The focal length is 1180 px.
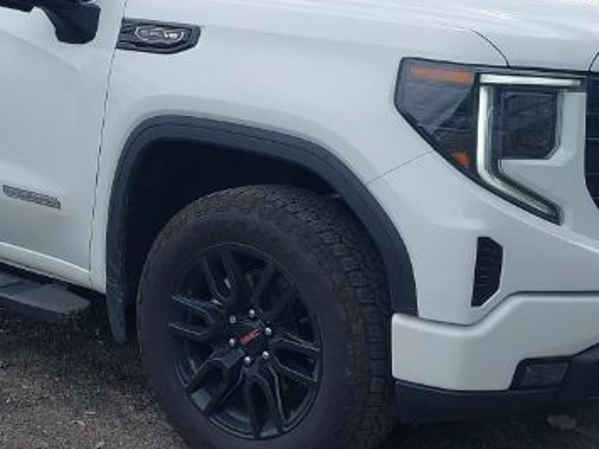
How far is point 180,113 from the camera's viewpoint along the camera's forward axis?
3.56 meters

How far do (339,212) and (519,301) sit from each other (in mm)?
565

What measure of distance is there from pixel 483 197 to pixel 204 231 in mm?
860

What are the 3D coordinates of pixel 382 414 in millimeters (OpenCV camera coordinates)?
(224, 520, 3354)

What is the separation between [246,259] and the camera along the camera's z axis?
3.55m

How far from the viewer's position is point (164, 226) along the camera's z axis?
3.93 meters

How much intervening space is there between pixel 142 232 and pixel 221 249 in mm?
497

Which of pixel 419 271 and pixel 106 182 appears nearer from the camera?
pixel 419 271

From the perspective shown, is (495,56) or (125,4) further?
(125,4)

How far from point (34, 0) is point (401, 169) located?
136 centimetres

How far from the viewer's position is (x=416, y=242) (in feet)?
10.3

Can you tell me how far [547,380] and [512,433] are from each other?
3.19 ft

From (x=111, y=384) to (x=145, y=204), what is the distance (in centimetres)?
88

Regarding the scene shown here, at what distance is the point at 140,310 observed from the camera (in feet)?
12.3

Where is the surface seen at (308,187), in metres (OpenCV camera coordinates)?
(0.03, -0.11, 3.64)

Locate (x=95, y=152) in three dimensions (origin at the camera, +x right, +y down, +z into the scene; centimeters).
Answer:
(-66, -23, 381)

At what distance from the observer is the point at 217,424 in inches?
144

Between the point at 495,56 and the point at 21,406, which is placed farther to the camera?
the point at 21,406

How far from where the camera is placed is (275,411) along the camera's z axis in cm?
353

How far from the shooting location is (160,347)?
147 inches

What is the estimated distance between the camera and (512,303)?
3.14 metres
